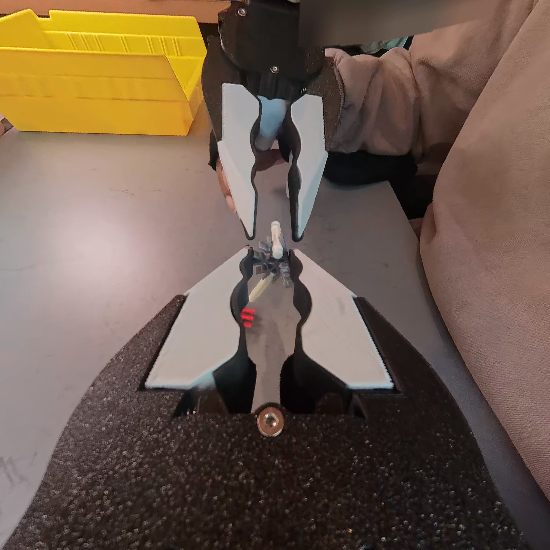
Does the camera see the point at (427,376) from a shorter distance than the grey snowflake connector seen at (267,266)? (Y/N) Answer: Y
If I'm looking through this camera, how far away is the point at (105,353)? (Unit: centimetres) Reply in plain English. Answer: Around 18.5 centimetres.
So how far away from us is the point at (400,381) in this picture? (Unit: centimetres) Reply in plain English. Answer: Maybe 6.5 centimetres.
